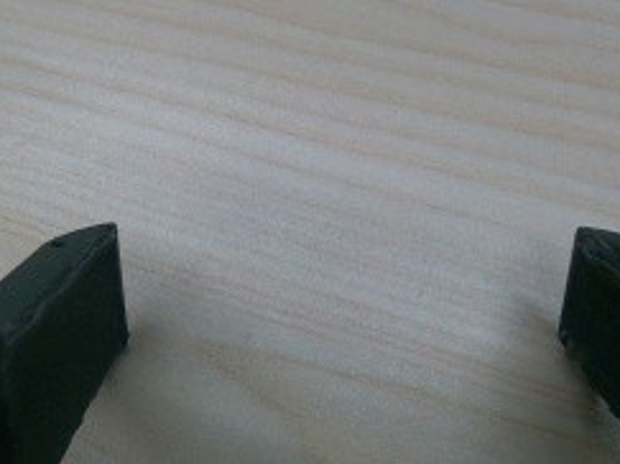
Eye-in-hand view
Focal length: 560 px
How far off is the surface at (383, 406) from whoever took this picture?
around 9.7 centimetres
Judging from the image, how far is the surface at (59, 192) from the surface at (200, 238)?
around 3.3 centimetres
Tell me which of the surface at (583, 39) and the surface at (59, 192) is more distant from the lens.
the surface at (583, 39)
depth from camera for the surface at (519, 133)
around 12.5 centimetres
